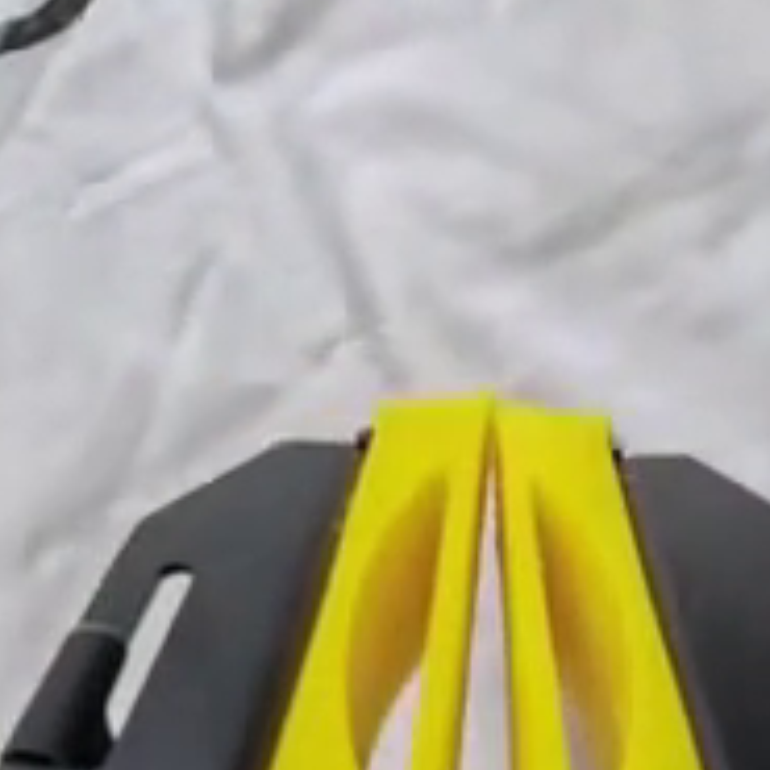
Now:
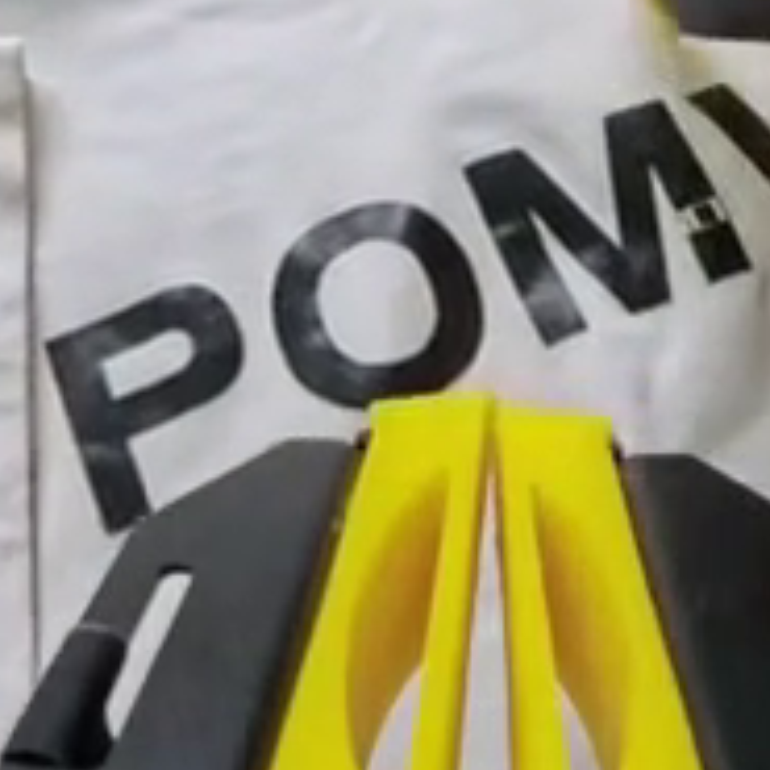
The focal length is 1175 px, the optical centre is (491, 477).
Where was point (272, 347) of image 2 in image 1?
out of view
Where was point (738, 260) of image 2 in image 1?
out of view
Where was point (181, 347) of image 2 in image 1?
out of view
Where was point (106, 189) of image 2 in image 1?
out of view
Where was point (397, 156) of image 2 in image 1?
out of view
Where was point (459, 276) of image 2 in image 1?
out of view
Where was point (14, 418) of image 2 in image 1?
out of view
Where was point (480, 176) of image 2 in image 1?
out of view
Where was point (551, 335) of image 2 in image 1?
out of view
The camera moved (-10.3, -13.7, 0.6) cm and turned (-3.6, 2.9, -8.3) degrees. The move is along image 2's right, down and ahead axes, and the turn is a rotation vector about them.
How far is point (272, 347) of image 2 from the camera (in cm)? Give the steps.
Match in image 1: out of view, so can't triangulate
Depth by eye ≈ 27.9 cm
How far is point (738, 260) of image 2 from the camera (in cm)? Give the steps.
Match in image 1: out of view, so can't triangulate
Depth by eye ≈ 29.0 cm
